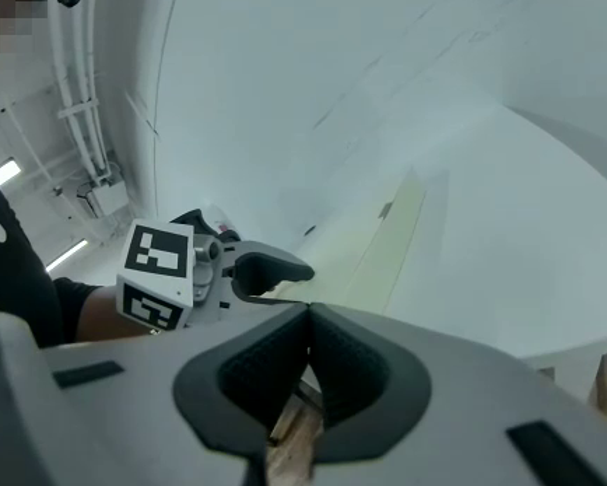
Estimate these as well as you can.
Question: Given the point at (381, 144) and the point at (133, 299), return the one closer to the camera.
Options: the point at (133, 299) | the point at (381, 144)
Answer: the point at (133, 299)

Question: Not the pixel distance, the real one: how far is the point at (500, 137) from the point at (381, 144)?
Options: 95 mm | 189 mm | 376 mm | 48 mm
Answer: 376 mm

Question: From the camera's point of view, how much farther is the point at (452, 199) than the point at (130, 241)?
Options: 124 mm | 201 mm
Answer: 124 mm

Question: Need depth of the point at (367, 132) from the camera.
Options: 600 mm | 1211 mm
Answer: 600 mm

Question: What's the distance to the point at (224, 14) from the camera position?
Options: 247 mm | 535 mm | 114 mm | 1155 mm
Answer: 535 mm

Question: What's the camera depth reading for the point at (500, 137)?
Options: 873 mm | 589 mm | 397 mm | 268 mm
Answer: 268 mm

